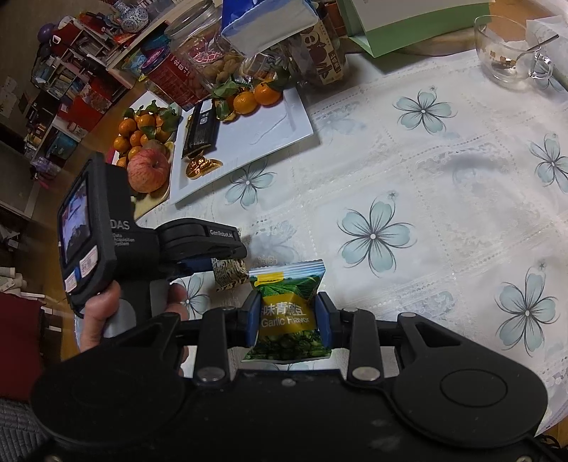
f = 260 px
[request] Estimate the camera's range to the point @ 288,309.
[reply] Somewhere near 0.136 m.
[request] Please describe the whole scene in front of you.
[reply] A table is covered with a pale cloth printed with blue-grey flowers, and a green and yellow packet is at your gripper. Oranges, a white tray, jars and a green box are gathered towards the far side, with a clear glass cup at the far right. A person's hand is visible on the left, beside a black device.
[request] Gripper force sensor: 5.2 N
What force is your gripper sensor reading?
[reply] My gripper force sensor reads 5.2 N.
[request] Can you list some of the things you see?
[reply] Flowered tablecloth, packet, oranges, white tray, glass cup, jars
